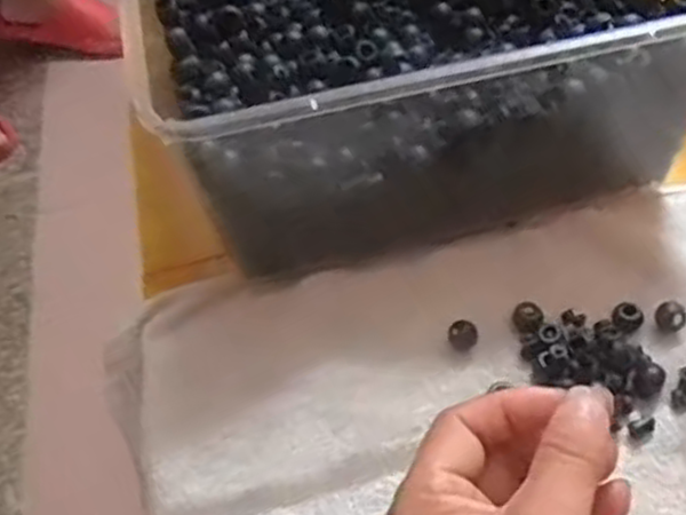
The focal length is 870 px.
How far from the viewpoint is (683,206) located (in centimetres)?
49.3

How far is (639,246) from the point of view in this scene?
1.563ft

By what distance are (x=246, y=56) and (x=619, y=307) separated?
24.2cm

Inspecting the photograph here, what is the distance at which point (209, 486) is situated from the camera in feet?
1.352

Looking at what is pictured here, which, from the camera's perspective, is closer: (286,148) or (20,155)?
(286,148)

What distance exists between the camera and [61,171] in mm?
1282

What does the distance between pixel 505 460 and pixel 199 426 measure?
6.83 inches

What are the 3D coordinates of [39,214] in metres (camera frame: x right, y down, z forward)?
(-0.431, -0.061, 1.255)

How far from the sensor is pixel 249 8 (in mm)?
503

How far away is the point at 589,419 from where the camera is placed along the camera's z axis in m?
0.297

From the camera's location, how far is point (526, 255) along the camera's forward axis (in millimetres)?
478

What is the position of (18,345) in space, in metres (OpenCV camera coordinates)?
(-0.406, 0.110, 1.108)

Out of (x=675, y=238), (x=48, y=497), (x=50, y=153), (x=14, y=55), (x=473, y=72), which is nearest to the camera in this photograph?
(x=473, y=72)

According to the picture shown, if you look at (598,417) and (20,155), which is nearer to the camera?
(598,417)

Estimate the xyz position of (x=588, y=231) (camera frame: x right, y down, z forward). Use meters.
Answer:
(0.139, -0.015, 0.485)

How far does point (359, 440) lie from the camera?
1.379ft

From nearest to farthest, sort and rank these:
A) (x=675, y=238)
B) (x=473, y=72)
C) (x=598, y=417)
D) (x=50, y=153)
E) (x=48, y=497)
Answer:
(x=598, y=417) < (x=473, y=72) < (x=675, y=238) < (x=48, y=497) < (x=50, y=153)

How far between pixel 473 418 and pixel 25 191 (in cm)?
110.9

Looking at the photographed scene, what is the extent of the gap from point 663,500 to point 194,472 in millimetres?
218

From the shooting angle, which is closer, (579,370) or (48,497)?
(579,370)

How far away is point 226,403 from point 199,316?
0.172ft

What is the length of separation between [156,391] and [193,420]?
0.027m

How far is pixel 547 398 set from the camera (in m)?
0.311
